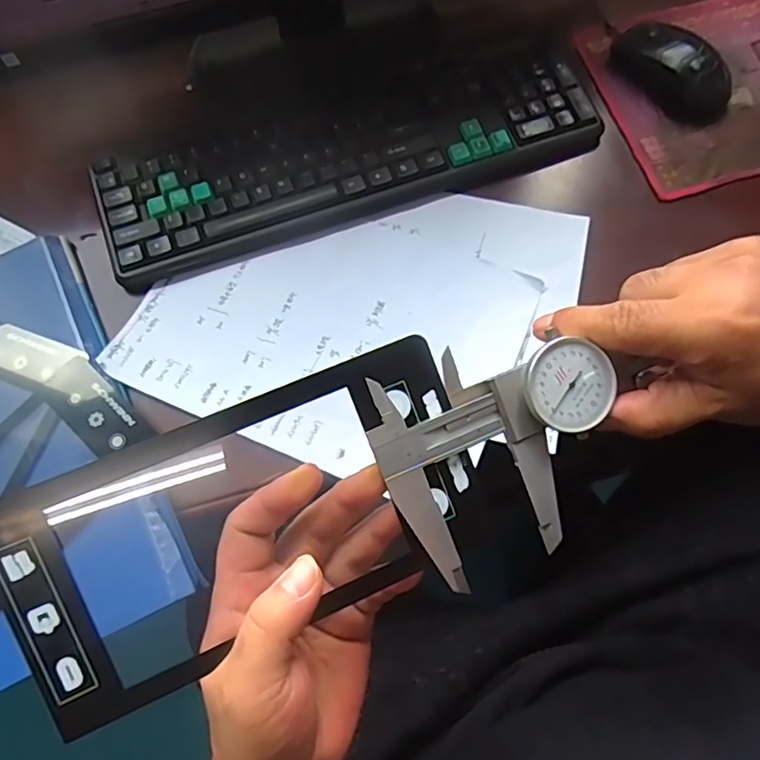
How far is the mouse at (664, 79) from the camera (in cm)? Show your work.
Edges: (625, 30), (723, 116)
True size ≈ 11.7 cm
Size in pixels = √((723 − 625)² + (116 − 30)²) = 130 px
Focal length ≈ 580 px
Depth = focal length × true size ÷ size in pixels = 580 × 11.7 ÷ 130 = 52.2 cm
